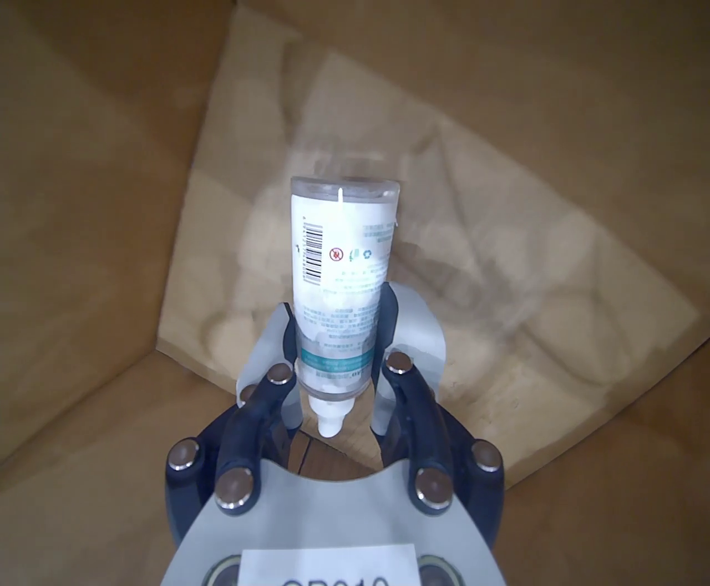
Input: So how much further back is the box at 526,311 than the white tube at 341,249, then, in inches? A rough figure will do. Use a full sentence.
Output: The depth of the box at 526,311 exceeds that of the white tube at 341,249 by 2 inches.
Input: So how much further back is the spot at 240,317 than the spot at 404,178, then, in inches? A rough figure will do. Use a full sentence.
Output: The depth of the spot at 240,317 exceeds that of the spot at 404,178 by 2 inches.
Input: Find the distance between the white tube at 341,249 and the box at 526,311. I need it in inches. A rough figure will do. Use a full sentence.
Output: The Euclidean distance from the white tube at 341,249 to the box at 526,311 measures 5 inches.
